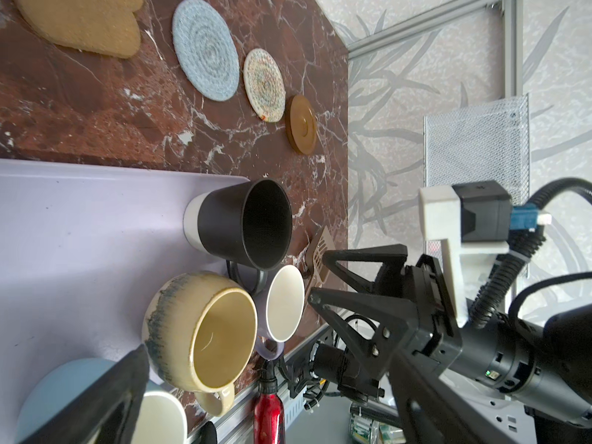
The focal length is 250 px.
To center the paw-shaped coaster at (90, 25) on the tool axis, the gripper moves 14.9 centimetres left and 13.2 centimetres up.
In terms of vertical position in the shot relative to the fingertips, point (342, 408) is further down.
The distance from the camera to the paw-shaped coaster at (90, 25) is 21.3 centimetres.
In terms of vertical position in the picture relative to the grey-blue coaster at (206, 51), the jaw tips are further down.
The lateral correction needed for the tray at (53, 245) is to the left.
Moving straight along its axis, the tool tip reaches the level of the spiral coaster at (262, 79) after 39.7 centimetres.
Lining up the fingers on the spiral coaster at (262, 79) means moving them 0.2 centimetres left and 9.8 centimetres up.
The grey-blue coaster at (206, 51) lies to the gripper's left.
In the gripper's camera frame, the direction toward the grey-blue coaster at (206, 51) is up.
